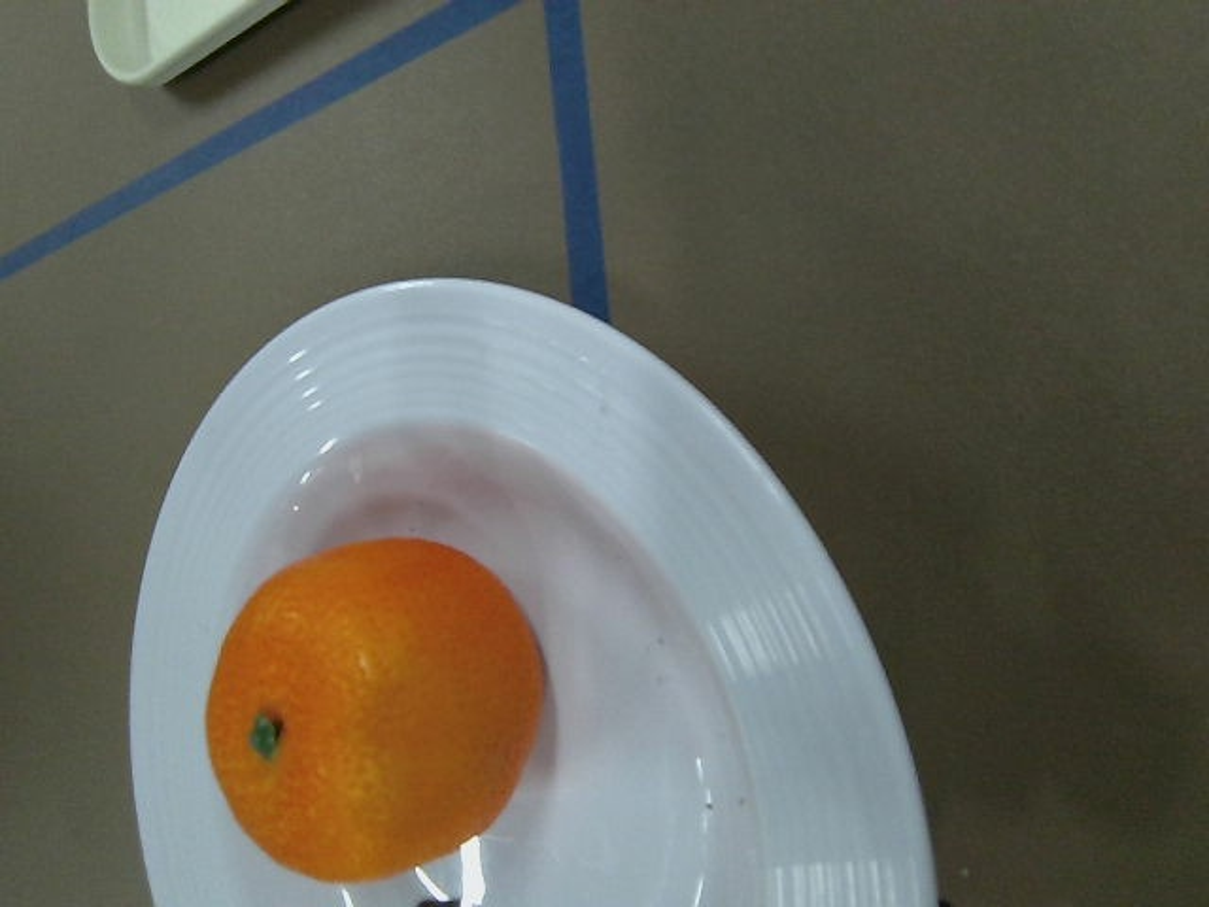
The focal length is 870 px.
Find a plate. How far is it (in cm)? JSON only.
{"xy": [720, 760], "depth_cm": 16.5}
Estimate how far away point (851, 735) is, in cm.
13.7
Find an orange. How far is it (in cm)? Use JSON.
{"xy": [380, 684], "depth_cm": 16.6}
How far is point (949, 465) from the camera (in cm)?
15.9
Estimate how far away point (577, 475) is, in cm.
16.8
